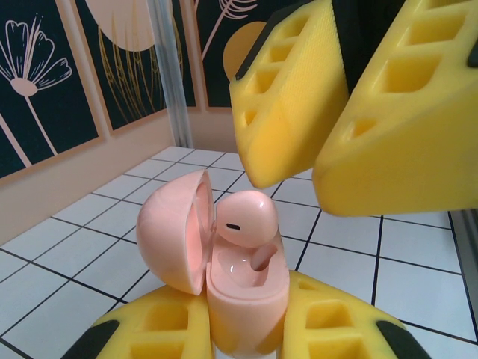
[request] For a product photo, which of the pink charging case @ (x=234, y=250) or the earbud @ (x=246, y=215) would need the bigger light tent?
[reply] the pink charging case
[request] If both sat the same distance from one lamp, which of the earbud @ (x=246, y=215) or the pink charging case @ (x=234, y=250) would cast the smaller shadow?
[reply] the earbud
